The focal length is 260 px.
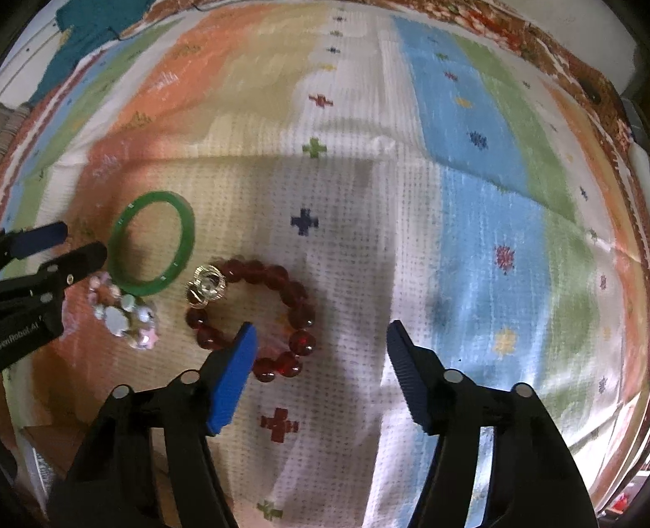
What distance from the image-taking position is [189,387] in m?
0.069

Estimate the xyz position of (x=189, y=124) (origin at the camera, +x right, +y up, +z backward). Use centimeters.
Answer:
(-11.3, 11.6, -16.8)

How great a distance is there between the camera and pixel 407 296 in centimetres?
13.6

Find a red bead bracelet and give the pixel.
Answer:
(260, 314)

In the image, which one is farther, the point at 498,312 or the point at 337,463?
the point at 498,312

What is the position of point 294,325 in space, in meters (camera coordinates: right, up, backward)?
(-0.015, -0.031, -0.126)

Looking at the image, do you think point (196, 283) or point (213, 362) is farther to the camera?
point (196, 283)

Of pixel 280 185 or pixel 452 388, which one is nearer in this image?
pixel 452 388

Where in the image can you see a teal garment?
[90, 31]

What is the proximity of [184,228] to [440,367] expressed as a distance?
0.516ft

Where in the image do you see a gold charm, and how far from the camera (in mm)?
[206,284], 130 mm

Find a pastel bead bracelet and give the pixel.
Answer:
[122,314]

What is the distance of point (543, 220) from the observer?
0.161 metres

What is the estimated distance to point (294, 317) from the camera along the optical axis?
0.127 meters

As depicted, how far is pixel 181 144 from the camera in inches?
6.37

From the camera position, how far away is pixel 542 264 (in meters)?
0.151

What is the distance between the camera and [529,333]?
0.136 m

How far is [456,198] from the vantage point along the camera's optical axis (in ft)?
0.495

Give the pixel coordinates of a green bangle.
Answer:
(154,243)

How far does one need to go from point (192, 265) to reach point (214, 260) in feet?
0.049

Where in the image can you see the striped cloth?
(472,201)

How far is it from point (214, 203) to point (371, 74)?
0.191 m

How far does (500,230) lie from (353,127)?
13.0 centimetres
